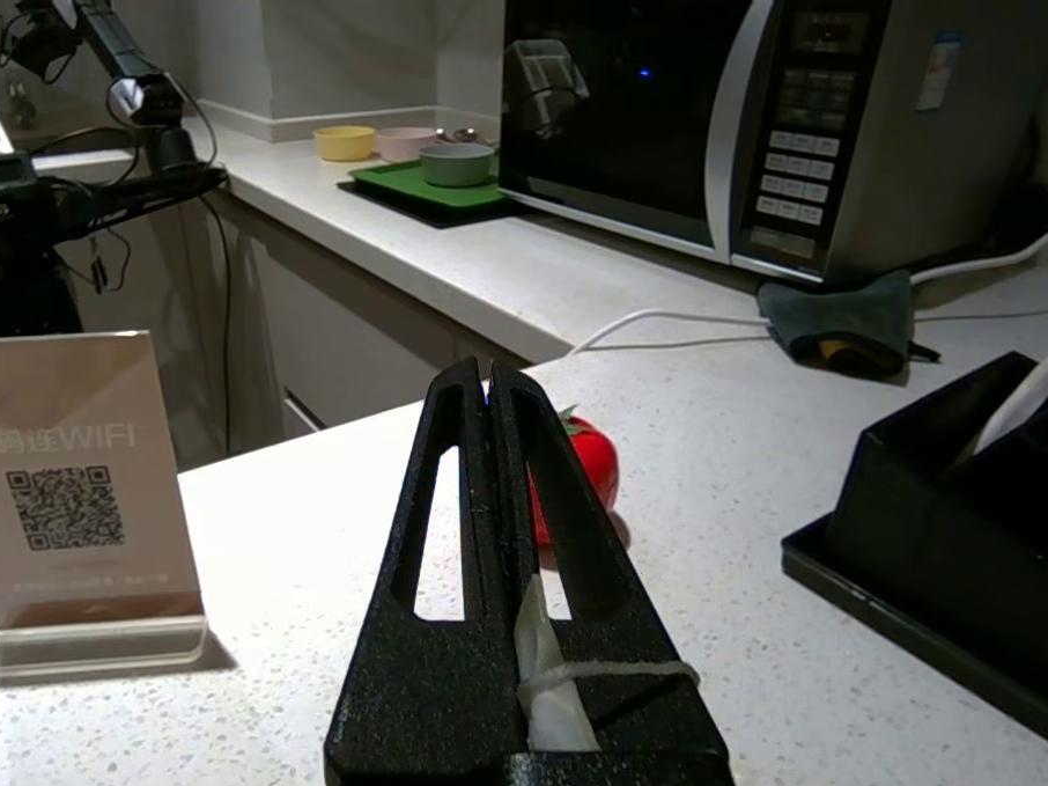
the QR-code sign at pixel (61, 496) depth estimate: 32 centimeters
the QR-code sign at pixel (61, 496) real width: 4 centimeters
